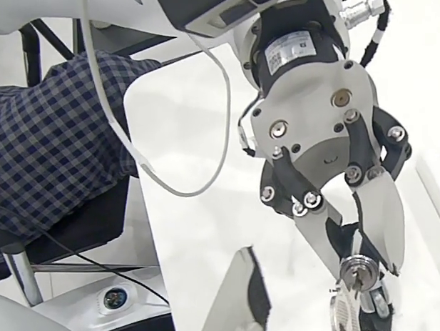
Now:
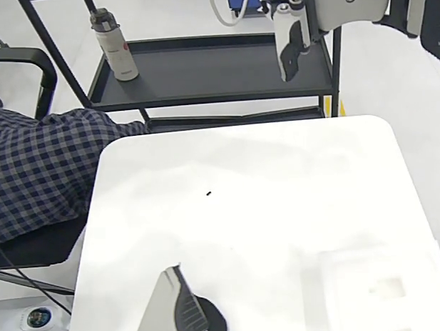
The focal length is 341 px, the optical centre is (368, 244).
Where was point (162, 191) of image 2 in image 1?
[208, 122]
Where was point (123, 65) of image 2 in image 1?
hidden
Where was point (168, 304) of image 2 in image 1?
moved
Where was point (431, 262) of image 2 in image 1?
out of view
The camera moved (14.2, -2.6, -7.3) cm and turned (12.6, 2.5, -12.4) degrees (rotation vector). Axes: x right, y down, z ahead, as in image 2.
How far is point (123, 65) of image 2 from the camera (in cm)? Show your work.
Match in image 1: hidden, so can't triangulate
Depth by eye ~ 103.5 cm
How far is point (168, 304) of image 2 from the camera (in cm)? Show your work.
Match in image 1: it moved, so can't triangulate
Depth by eye ~ 9.8 cm
